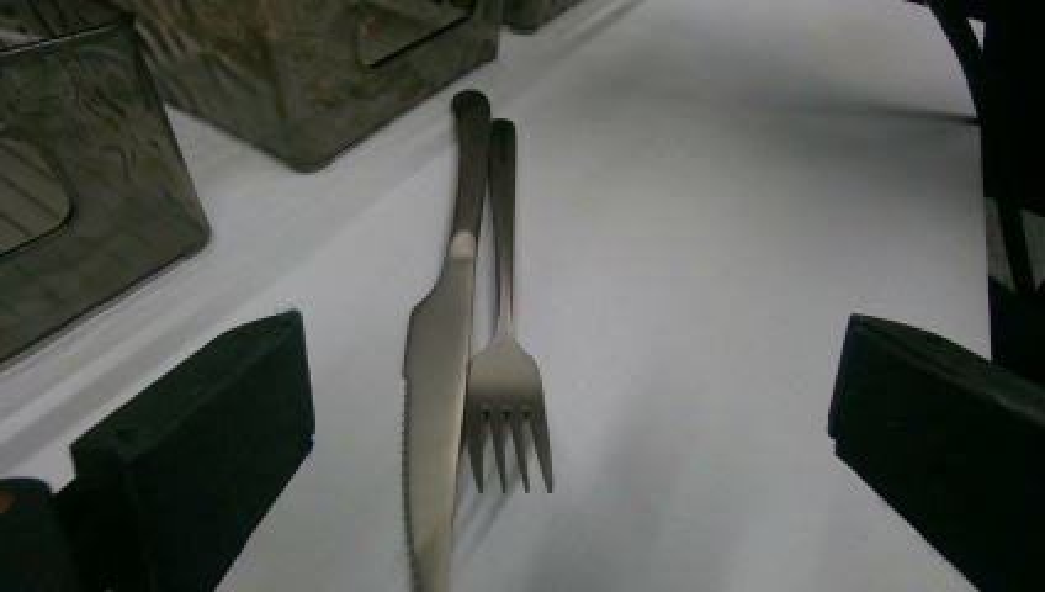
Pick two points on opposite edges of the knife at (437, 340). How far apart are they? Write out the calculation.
Actual size ≈ 2.0 cm
Edge pixels: (407, 337), (468, 343)
Size in pixels = √((468 − 407)² + (343 − 337)²) = 61 px
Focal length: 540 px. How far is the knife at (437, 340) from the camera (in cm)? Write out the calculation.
Depth = focal length × actual size ÷ size in pixels = 540 × 2.0 ÷ 61 = 17.7 cm
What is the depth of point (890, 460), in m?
0.07
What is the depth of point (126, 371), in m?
0.16
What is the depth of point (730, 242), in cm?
22.7
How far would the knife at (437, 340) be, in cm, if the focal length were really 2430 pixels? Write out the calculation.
Depth = focal length × actual size ÷ size in pixels = 2430 × 2.0 ÷ 61 = 79.7 cm
